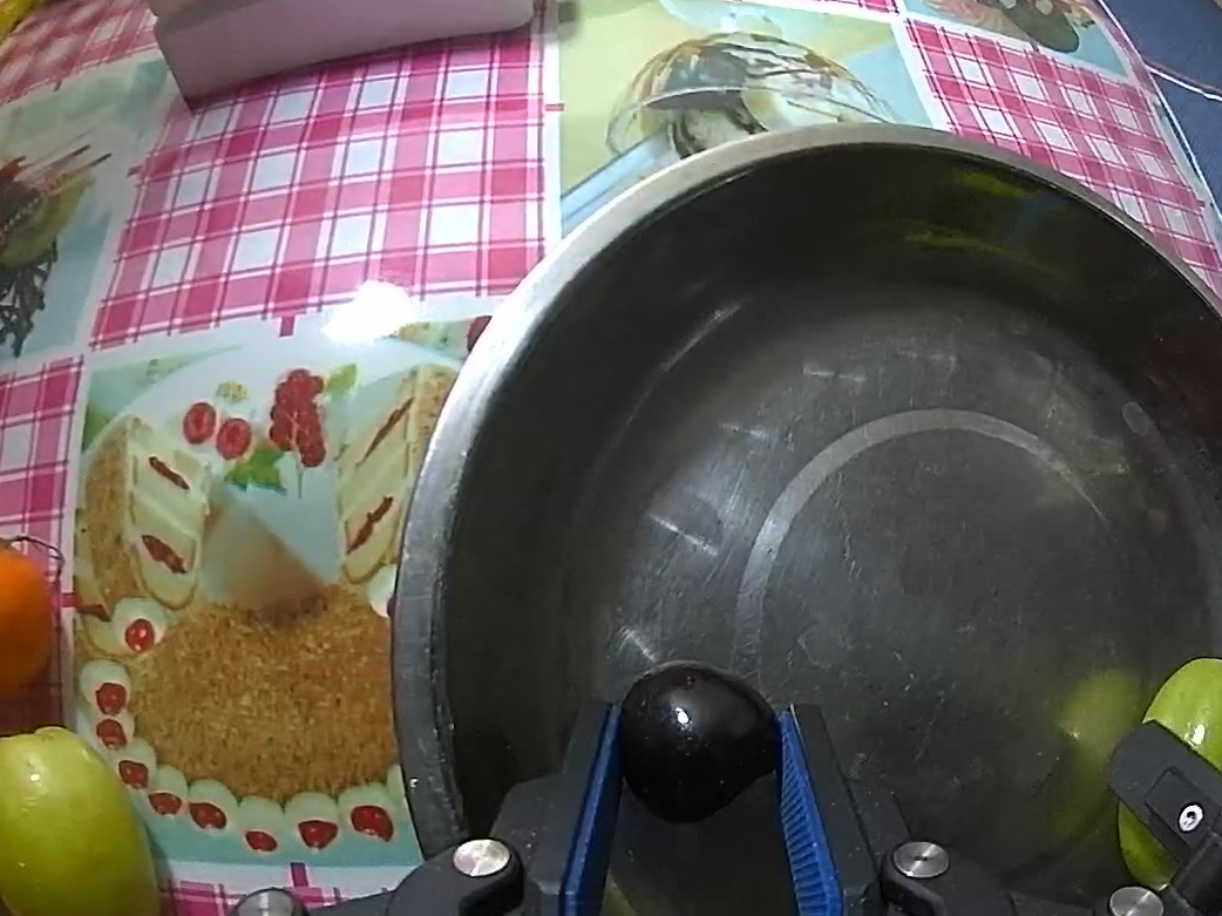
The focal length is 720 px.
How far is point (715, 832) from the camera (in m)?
0.132
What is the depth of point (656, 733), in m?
0.109
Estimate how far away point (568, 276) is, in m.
0.117
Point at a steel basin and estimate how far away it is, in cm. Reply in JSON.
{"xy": [863, 419], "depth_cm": 15.7}
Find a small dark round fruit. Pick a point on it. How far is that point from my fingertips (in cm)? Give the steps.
Where the fingertips would meet: pixel (689, 719), depth ≈ 13.1 cm
Small dark round fruit: pixel (693, 725), depth ≈ 10.8 cm
Forward = object depth - fingertip depth = 10.8 - 13.1 = -2.3 cm
Right of the fingertips ≈ 0.1 cm
Down from the fingertips ≈ -0.5 cm
Total distance = sqrt(forward^2 + right^2 + down^2) = sqrt((-2.3)^2 + 0.1^2 + (-0.5)^2) = 2.4 cm
